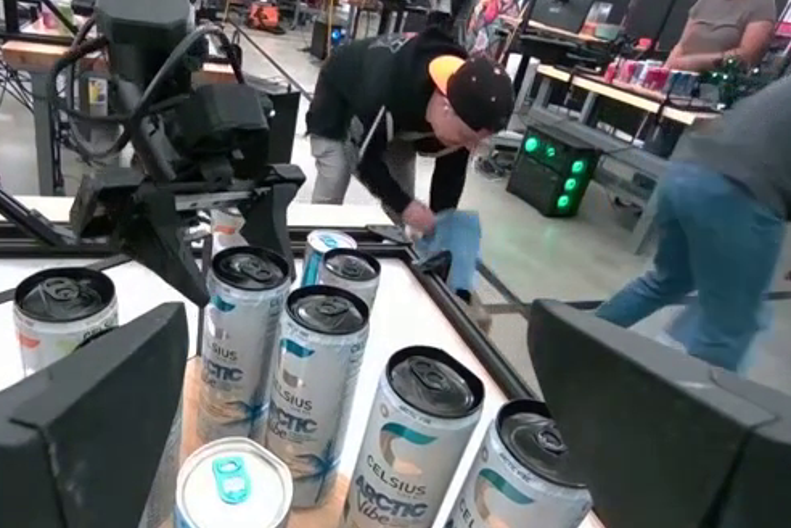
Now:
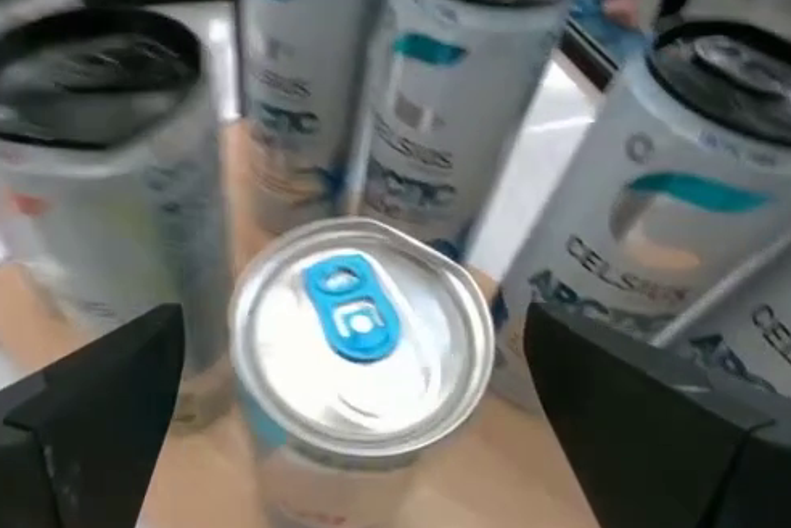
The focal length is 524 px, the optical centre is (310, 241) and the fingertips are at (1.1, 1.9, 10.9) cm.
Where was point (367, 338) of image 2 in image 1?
[236, 493]
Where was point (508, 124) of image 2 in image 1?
[342, 388]
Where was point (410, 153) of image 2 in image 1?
[291, 400]
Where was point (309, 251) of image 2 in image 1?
[218, 453]
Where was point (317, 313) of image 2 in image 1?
[216, 481]
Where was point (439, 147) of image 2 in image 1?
[305, 398]
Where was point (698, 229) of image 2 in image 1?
[413, 452]
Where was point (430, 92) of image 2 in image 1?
[298, 369]
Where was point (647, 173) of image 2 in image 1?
[386, 422]
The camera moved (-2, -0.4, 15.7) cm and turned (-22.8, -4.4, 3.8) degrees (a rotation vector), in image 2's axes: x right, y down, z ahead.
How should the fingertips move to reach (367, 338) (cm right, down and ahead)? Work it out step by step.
Match in image 1: (236, 493)
Lens distortion: small
Without the rotation = (236, 493) rotated by (22.8, 4.4, -3.8) degrees = (291, 269)
Shift in x = 291 − 367 = -76 px
Pixels from centre = 291 − 310 = -19 px
Depth = (focal length × move right − pixels from centre × move ahead) / shift = (524 × (-2) − (-19) × 15.7) / (-76) = (-1048 − (-298.3)) / (-76) = -749.7 / (-76) = 9.9 cm
Right of the camera = (x − centre x) × depth / focal length = (367 − 310) × 9.9 / 524 = 1.1 cm
Down from the camera = (y − centre y) × depth / focal length = (338 − 241) × 9.9 / 524 = 1.8 cm
Offset = (right, down, depth) − fingertips = (1.1, 1.8, 9.9) − (1.1, 1.9, 10.9) = (0.0, -0.1, -1.0) cm
Would the fingertips close on that exact spot? yes
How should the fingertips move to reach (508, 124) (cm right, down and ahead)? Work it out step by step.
Match in image 1: (342, 388)
Lens distortion: small
Without the rotation = (342, 388) rotated by (22.8, 4.4, -3.8) degrees = (384, 172)
Shift in x = 384 − 508 = -124 px
Pixels from centre = 384 − 310 = 74 px
Depth = (focal length × move right − pixels from centre × move ahead) / shift = (524 × (-2) − 74 × 15.7) / (-124) = (-1048 − 1161.8) / (-124) = -2209.8 / (-124) = 17.8 cm
Right of the camera = (x − centre x) × depth / focal length = (508 − 310) × 17.8 / 524 = 6.7 cm
Down from the camera = (y − centre y) × depth / focal length = (124 − 241) × 17.8 / 524 = -4.0 cm
Offset = (right, down, depth) − fingertips = (6.7, -4.0, 17.8) − (1.1, 1.9, 10.9) = (5.6, -5.9, 6.9) cm
Would the fingertips close on that exact spot? no
